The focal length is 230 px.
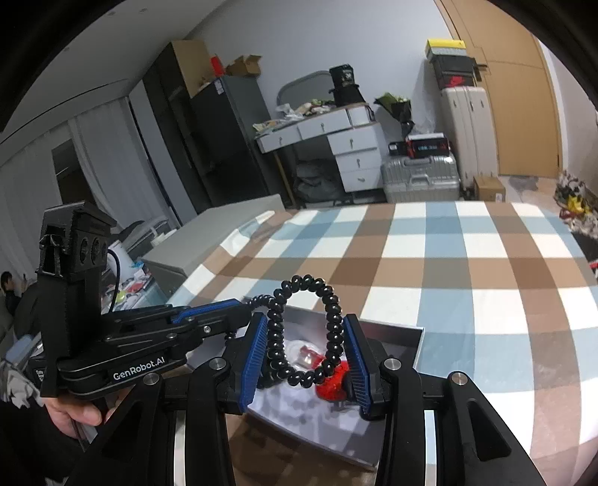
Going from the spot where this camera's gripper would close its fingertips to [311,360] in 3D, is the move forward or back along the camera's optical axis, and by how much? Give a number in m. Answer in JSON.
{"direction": "forward", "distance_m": 0.055}

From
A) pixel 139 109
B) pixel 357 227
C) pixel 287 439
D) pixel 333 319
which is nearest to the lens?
pixel 333 319

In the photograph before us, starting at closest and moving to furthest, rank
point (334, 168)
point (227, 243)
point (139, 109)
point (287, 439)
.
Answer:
point (287, 439) < point (227, 243) < point (334, 168) < point (139, 109)

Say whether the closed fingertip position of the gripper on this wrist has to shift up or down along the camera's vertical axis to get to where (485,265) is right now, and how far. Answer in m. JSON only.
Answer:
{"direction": "up", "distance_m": 0.029}

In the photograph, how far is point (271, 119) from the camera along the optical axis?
198.9 centimetres

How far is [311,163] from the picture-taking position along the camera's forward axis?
1.916 meters

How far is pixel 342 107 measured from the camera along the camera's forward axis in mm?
1306

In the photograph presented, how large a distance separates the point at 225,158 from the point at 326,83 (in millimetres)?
1150

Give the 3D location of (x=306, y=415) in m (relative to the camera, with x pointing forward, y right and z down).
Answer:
(0.167, 0.001, 0.135)

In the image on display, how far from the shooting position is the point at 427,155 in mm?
1072

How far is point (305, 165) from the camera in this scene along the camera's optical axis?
1927 mm

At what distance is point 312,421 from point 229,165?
2.213m

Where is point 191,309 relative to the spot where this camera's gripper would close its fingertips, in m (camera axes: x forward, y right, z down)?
(0.038, -0.093, 0.003)

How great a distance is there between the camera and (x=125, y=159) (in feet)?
7.587

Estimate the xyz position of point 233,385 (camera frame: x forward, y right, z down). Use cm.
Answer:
(6.8, -2.4, 4.3)

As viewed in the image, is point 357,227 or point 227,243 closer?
point 357,227

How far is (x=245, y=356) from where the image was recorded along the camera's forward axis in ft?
0.269

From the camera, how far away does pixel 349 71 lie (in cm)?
115.9

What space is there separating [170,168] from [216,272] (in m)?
2.768

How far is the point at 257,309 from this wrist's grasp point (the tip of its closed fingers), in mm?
81

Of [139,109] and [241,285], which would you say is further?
[139,109]

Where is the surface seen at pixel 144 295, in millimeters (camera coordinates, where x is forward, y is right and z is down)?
(736, -626, 138)

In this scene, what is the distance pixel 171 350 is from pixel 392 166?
1380 millimetres

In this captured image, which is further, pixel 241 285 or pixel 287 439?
pixel 241 285

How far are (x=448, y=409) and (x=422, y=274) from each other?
0.779ft

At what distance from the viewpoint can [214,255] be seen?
0.477 meters

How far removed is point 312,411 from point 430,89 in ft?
6.836
